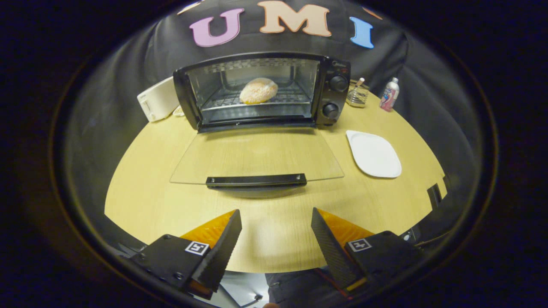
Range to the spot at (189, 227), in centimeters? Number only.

15.9

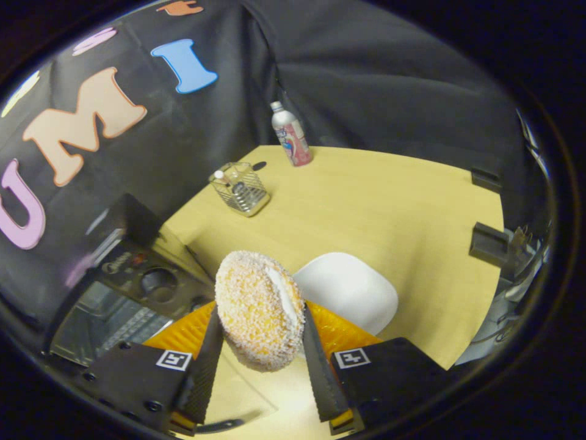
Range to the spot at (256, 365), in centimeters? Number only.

8.6

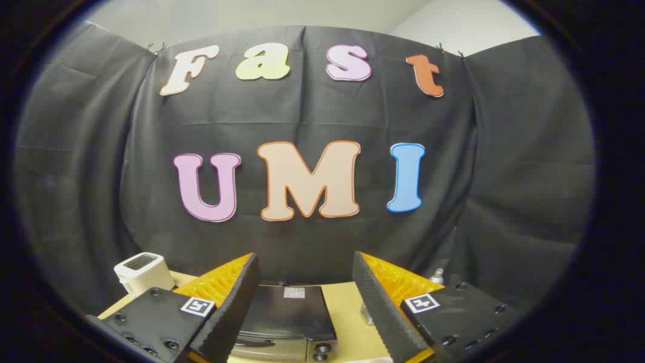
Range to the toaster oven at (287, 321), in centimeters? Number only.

29.2

